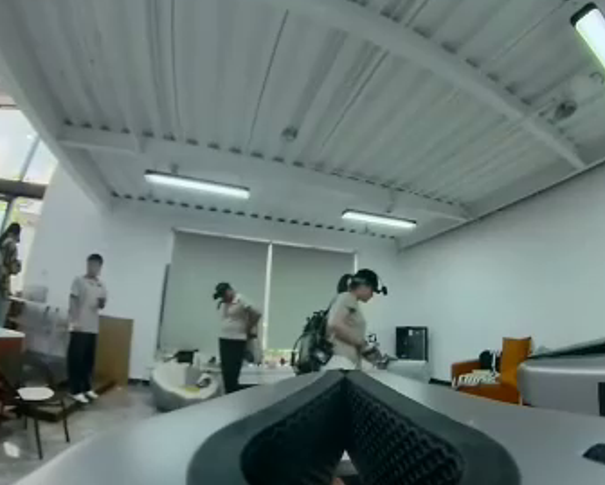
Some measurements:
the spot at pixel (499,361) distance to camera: 9.7 ft
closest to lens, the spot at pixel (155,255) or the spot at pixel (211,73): The spot at pixel (211,73)
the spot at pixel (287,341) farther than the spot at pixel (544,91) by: 10.5 ft
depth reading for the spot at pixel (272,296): 15.8 ft
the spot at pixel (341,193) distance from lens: 10.9 ft
